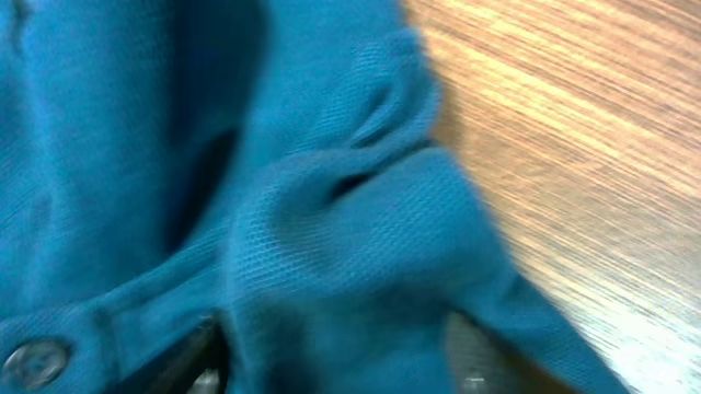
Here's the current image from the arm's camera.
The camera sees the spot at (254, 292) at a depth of 8.3 cm.
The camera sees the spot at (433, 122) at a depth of 9.6 cm.
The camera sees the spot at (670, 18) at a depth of 9.7 cm.
